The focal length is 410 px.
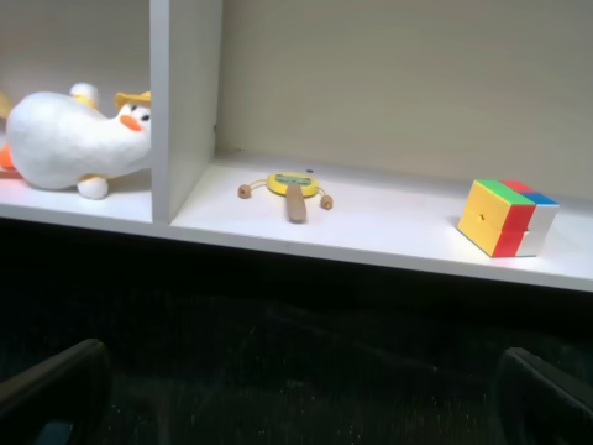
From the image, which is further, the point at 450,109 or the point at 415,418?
the point at 450,109

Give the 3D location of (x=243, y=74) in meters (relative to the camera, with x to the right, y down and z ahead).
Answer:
(-0.057, -0.161, 0.444)

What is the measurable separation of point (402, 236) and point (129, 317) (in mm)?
239

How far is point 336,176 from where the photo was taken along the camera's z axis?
17.88 inches

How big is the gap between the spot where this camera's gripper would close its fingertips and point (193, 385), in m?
0.219

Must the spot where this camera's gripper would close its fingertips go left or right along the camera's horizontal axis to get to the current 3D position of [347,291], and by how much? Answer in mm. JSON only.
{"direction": "right", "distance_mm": 50}

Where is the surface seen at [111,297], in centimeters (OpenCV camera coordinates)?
(-16.2, 6.6, 35.7)

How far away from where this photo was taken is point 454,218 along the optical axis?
1.278 feet

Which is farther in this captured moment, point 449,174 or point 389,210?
point 449,174

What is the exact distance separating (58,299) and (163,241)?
0.122m

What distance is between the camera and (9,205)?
307mm

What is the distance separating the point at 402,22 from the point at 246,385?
373mm

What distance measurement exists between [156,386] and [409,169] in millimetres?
358

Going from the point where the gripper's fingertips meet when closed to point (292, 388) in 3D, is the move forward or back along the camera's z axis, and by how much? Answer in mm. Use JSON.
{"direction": "forward", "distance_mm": 195}

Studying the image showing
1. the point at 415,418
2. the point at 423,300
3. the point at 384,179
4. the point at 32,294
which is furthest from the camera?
the point at 384,179

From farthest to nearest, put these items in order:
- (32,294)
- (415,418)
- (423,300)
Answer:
(423,300)
(32,294)
(415,418)

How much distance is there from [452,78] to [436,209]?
0.490 feet

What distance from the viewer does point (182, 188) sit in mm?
334

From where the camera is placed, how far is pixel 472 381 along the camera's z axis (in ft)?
1.046

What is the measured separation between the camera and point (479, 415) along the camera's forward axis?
0.291 m

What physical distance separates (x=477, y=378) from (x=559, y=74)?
333 mm

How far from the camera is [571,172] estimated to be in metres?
0.477

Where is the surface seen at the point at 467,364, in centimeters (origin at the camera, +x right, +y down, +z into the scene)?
(14.4, 11.9, 33.6)

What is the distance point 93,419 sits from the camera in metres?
0.090

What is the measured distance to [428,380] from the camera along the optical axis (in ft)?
1.034

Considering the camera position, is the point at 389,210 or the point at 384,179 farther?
the point at 384,179

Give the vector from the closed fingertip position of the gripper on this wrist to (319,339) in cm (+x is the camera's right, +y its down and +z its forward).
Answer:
(1.8, 6.7, 24.2)
